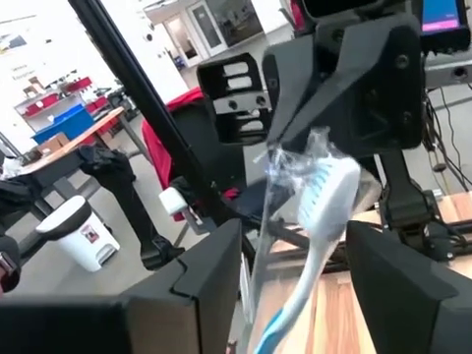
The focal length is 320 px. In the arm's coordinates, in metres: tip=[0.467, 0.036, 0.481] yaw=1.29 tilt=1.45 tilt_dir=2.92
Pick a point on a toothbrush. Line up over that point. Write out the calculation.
Toothbrush: pixel (329, 191)
Where the gripper would land: (294, 231)
Offset right in the picture ≈ 0.017 m
Offset up in the picture ≈ -0.007 m (as if seen from straight overhead; perspective puts the point's pixel above the landing spot)
Picture right, in the arm's axes = (cos(yaw), sin(yaw)) = (cos(1.29), sin(1.29)) = (0.277, 0.961)
Picture up, in the arm's axes = (-sin(yaw), cos(yaw)) = (-0.961, 0.277)
Move = offset right × picture right + offset up × picture up = 0.017 × (0.277, 0.961) + (-0.007) × (-0.961, 0.277) = (0.011, 0.014) m
Target = tip + move = (0.467, 0.036) + (0.011, 0.014) = (0.478, 0.050) m
Length of the move = √(0.011² + 0.014²) = 0.018 m
Already lined up (within 0.02 m)? 0.018 < 0.02, so yes
